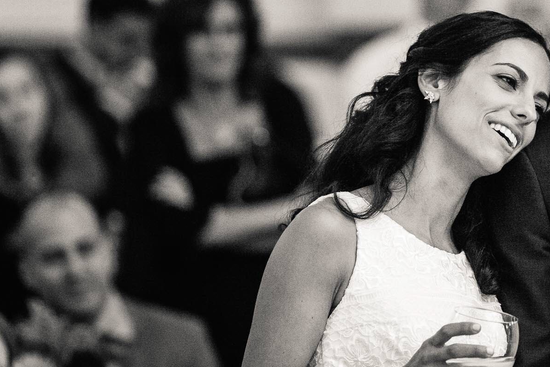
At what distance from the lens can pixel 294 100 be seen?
10.3 meters

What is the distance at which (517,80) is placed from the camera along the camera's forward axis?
222 inches

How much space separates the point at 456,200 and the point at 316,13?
967cm

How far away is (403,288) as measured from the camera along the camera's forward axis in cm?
565

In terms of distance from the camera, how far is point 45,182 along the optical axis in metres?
10.3

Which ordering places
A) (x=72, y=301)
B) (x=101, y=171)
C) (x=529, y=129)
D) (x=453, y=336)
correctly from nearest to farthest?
(x=453, y=336)
(x=529, y=129)
(x=72, y=301)
(x=101, y=171)

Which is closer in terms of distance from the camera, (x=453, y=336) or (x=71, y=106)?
(x=453, y=336)

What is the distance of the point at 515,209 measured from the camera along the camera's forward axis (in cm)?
554

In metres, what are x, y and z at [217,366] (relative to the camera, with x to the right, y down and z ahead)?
(-0.18, 0.56, 9.15)

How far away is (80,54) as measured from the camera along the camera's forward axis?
40.3 feet

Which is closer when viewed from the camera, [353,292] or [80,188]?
[353,292]

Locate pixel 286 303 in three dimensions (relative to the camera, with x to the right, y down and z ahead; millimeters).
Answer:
(21, 223, 5522)

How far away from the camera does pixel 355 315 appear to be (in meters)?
5.64

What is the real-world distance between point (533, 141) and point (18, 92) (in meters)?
4.76

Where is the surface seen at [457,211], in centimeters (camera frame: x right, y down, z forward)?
(36, 6, 594)

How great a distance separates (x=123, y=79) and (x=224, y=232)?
8.18 ft

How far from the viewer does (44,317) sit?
7.95 meters

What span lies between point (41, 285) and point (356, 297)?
3511 mm

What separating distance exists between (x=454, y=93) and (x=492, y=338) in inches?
41.8

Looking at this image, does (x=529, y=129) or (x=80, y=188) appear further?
(x=80, y=188)

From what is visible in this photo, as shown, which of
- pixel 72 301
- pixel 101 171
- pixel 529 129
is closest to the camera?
pixel 529 129

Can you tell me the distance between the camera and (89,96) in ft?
38.0

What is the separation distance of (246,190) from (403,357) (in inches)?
164
